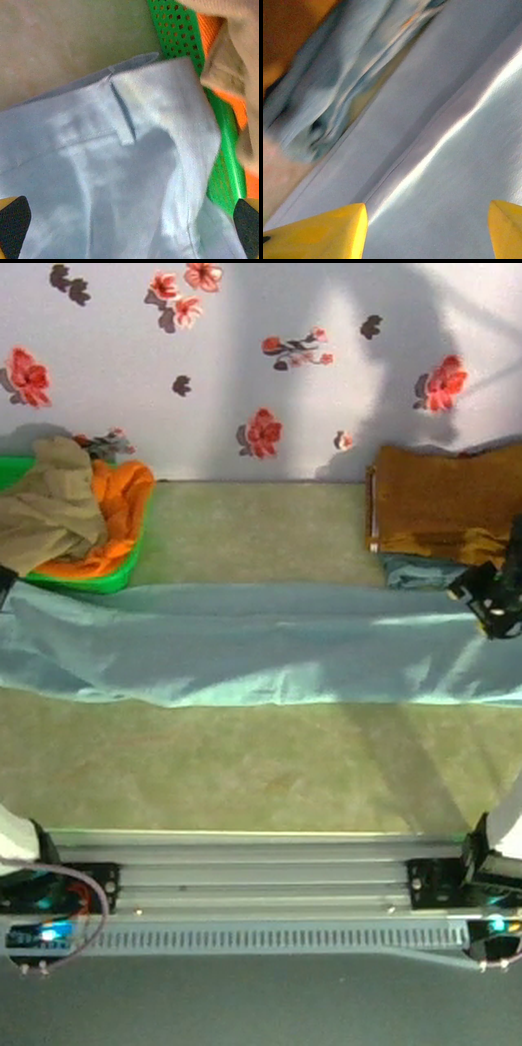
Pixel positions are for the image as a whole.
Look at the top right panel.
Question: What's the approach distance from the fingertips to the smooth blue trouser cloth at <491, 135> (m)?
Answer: 0.056 m

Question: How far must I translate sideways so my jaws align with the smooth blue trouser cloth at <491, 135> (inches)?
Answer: right: 1.7 in

